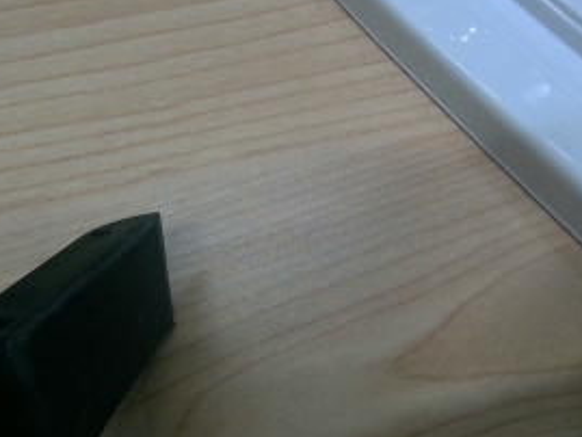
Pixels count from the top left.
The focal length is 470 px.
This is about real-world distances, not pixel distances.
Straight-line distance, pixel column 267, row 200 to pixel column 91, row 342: 5.2 centimetres.
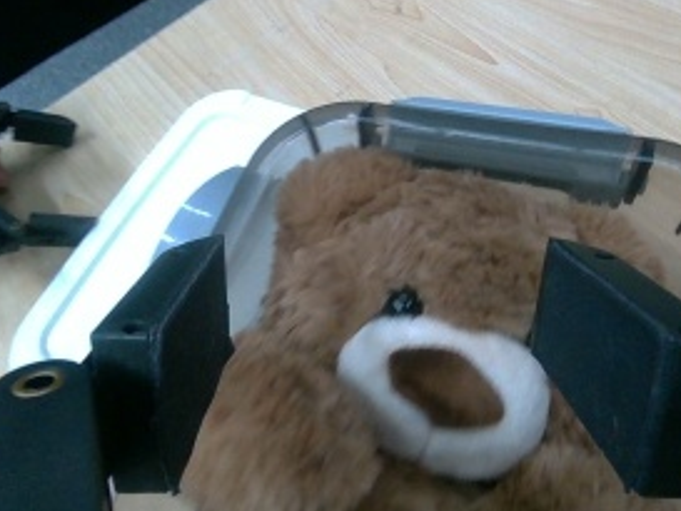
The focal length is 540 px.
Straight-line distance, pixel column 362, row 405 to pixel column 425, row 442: 2.0 centimetres.
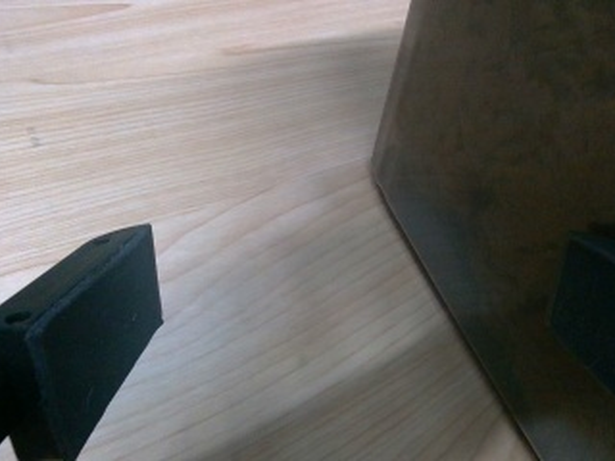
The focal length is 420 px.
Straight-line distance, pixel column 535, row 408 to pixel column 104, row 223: 15.6 centimetres.
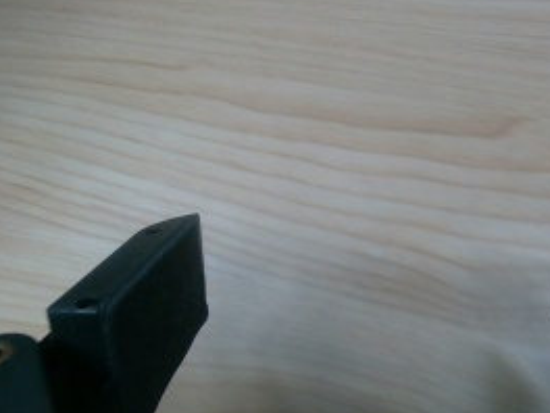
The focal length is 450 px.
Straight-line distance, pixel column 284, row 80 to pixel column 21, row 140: 10.0 centimetres.
